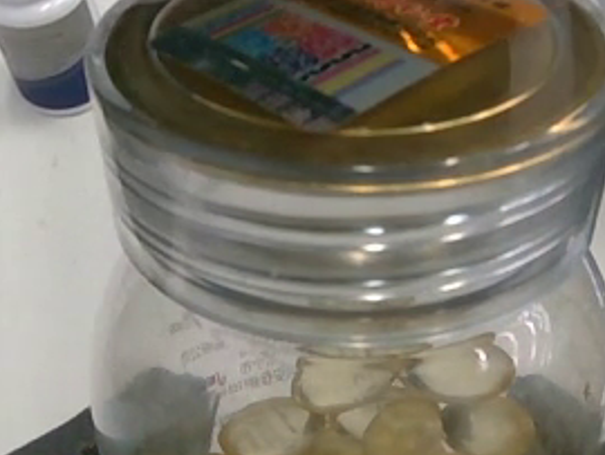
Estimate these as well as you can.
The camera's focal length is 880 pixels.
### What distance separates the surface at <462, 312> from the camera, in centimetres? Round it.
6 centimetres.

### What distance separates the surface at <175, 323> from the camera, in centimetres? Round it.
6 centimetres.

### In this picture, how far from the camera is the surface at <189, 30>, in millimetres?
65 millimetres.

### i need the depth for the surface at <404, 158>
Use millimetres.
51 millimetres.

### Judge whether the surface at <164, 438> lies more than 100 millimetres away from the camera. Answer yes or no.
No.

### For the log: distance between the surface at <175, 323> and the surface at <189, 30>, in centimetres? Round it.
2 centimetres.

